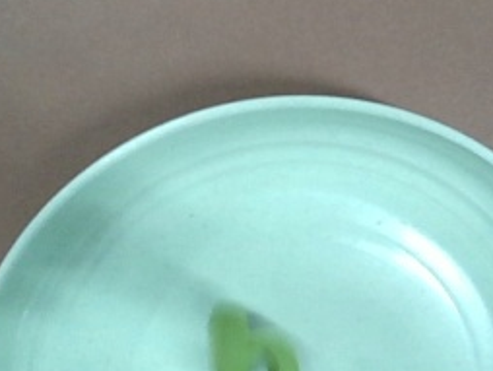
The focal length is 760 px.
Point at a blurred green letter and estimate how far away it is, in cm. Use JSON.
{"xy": [251, 358], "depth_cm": 23.3}
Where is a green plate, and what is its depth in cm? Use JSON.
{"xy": [443, 195], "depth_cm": 22.5}
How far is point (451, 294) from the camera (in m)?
0.237
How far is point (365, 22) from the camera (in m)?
0.230
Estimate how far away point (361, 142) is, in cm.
21.7
